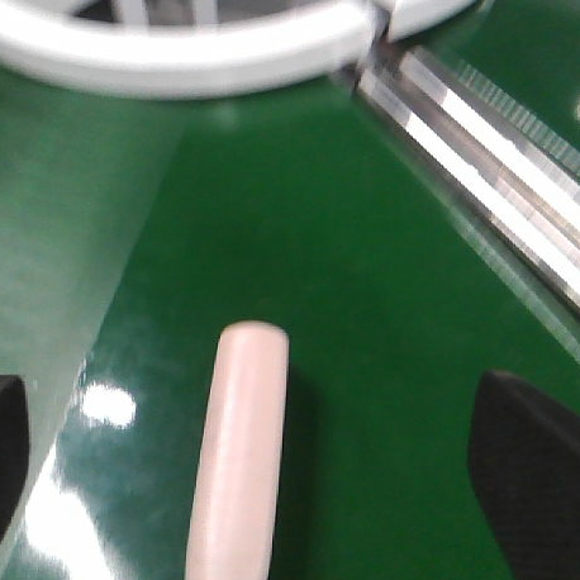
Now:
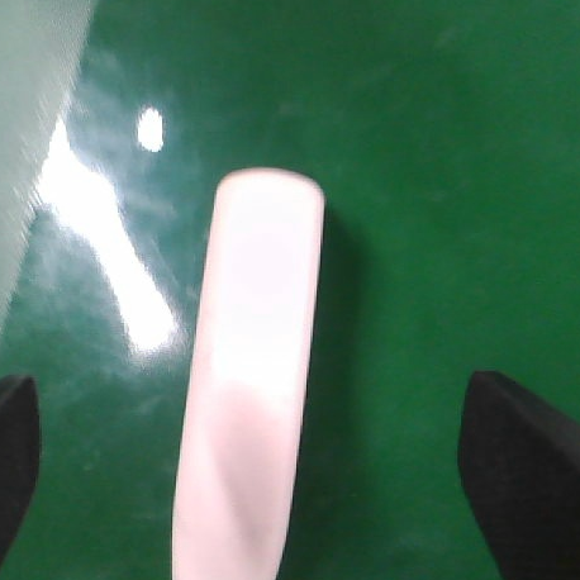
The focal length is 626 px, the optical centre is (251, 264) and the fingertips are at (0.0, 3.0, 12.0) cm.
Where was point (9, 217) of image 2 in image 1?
[62, 379]
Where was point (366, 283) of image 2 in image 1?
[320, 418]
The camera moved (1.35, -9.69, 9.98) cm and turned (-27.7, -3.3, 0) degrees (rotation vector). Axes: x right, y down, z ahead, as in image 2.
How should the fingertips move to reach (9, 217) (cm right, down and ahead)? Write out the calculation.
Match in image 1: (62, 379)
Lens distortion: small
Without the rotation = (62, 379) rotated by (27.7, 3.3, 0) degrees = (96, 70)
Parallax in y = 70 - 217 = -147 px
Pixels from centre = 70 - 264 = -194 px
Depth = (focal length · move down - pixels from centre · move ahead) / parallax = (626 · (-9.69) - (-194) · 9.98) / (-147) = (-6065.94 - (-1936.12)) / (-147) = -4129.82 / (-147) = 28.1 cm
Right of the camera = (x - centre x) · depth / focal length = (9 - 251) · 28.1 / 626 = -10.9 cm
Down from the camera = (y - centre y) · depth / focal length = (217 - 264) · 28.1 / 626 = -2.1 cm
Offset = (right, down, depth) - fingertips = (-10.9, -2.1, 28.1) - (0.0, 3.0, 12.0) = (-10.9, -5.1, 16.1) cm
If I closed now, would that point be between the fingertips? no
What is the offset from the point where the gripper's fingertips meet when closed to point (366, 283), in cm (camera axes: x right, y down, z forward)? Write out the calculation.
Match in image 1: (320, 418)
Lens distortion: small
Without the rotation = (320, 418) rotated by (27.7, 3.3, 0) degrees = (357, 109)
Parallax in y = 109 - 283 = -174 px
Pixels from centre = 109 - 264 = -155 px
Depth = (focal length · move down - pixels from centre · move ahead) / parallax = (626 · (-9.69) - (-155) · 9.98) / (-174) = (-6065.94 - (-1546.9)) / (-174) = -4519.04 / (-174) = 26.0 cm
Right of the camera = (x - centre x) · depth / focal length = (366 - 251) · 26.0 / 626 = 4.8 cm
Down from the camera = (y - centre y) · depth / focal length = (283 - 264) · 26.0 / 626 = 0.8 cm
Offset = (right, down, depth) - fingertips = (4.8, 0.8, 26.0) - (0.0, 3.0, 12.0) = (4.8, -2.2, 14.0) cm
If I closed now, would that point be between the fingertips? no
